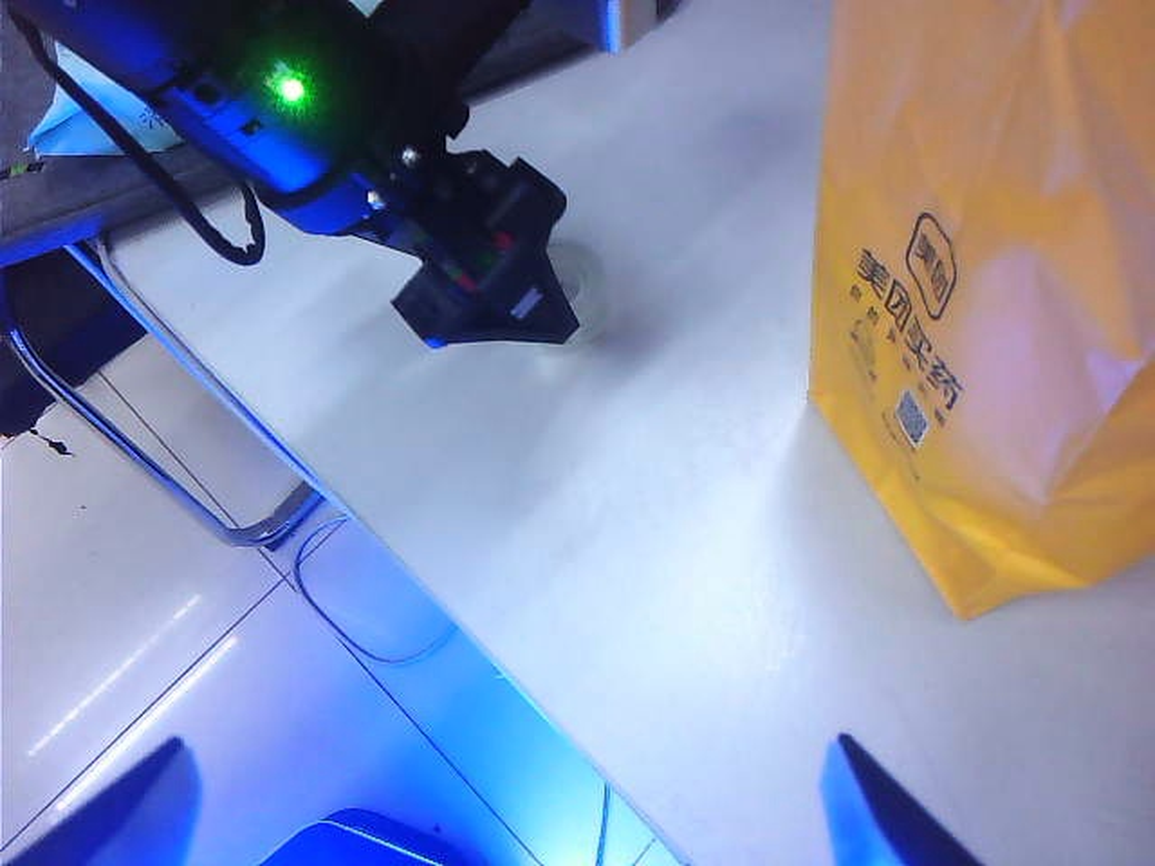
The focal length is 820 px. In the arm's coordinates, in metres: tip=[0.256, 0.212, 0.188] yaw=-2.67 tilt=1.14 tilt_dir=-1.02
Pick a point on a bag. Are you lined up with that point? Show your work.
Bag: at (984, 273)
Going straight down, the gripper lands: below the picture
Offset right in the picture ≈ 0.079 m
Offset up in the picture ≈ 0.094 m
Picture right, in the arm's axes = (cos(yaw), sin(yaw)) = (cos(-2.67), sin(-2.67)) = (-0.891, -0.454)
Picture up, in the arm's axes = (-sin(yaw), cos(yaw)) = (0.454, -0.891)
Move = offset right * picture right + offset up * picture up = 0.079 * (-0.891, -0.454) + 0.094 * (0.454, -0.891) = (-0.028, -0.120) m
Goal = tip + move = (0.256, 0.212) + (-0.028, -0.120) = (0.228, 0.092) m
Distance to move = sqrt((-0.028)^2 + (-0.120)^2) = 0.123 m
Lined up (within 0.02 m)? 0.123 >= 0.02, so no
